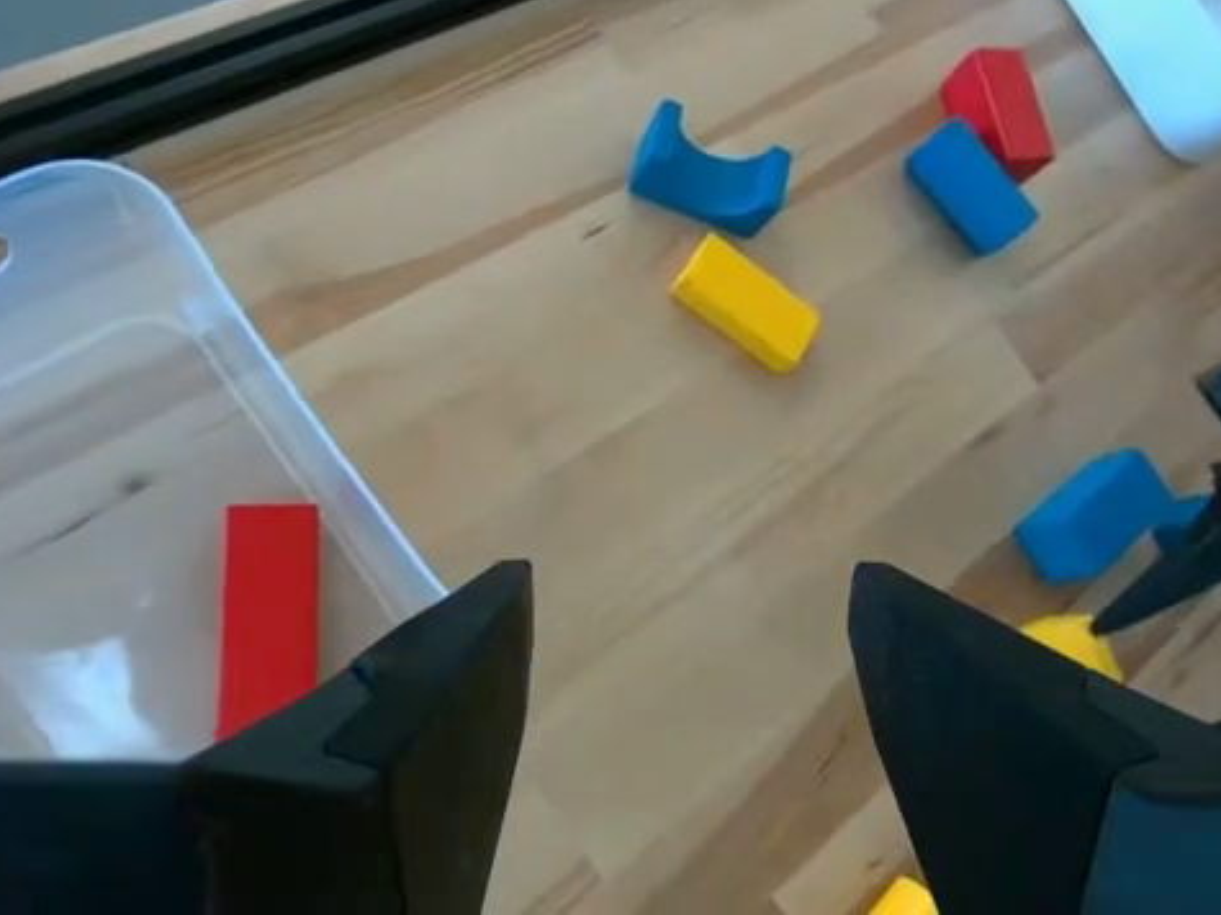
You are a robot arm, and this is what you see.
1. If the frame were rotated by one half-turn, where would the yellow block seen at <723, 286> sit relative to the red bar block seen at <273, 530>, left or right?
Left
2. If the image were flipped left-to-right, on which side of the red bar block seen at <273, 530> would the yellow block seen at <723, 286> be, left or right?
Left
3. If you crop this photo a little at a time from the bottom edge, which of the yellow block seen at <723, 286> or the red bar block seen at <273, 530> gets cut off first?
The red bar block
